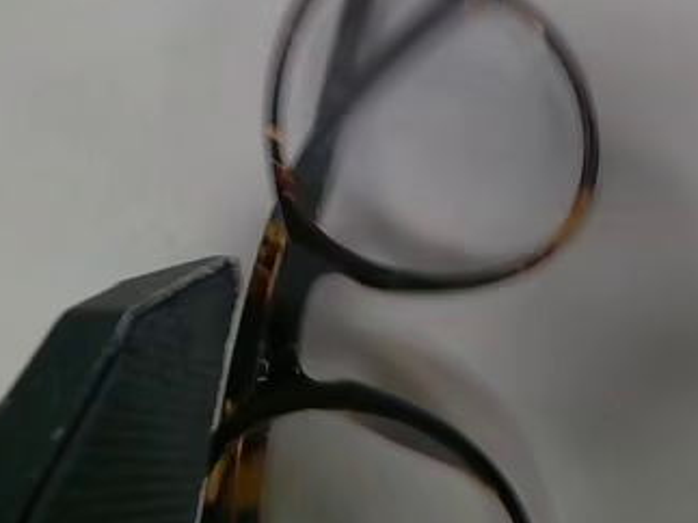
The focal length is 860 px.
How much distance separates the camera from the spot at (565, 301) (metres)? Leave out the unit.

0.12

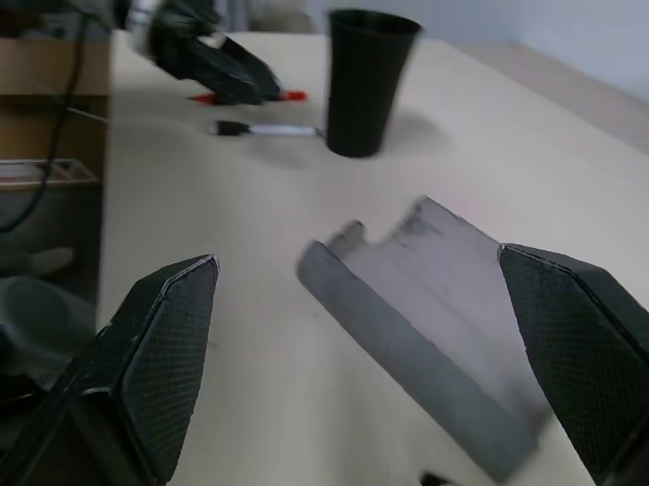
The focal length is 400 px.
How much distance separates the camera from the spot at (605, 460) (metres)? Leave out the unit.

0.06

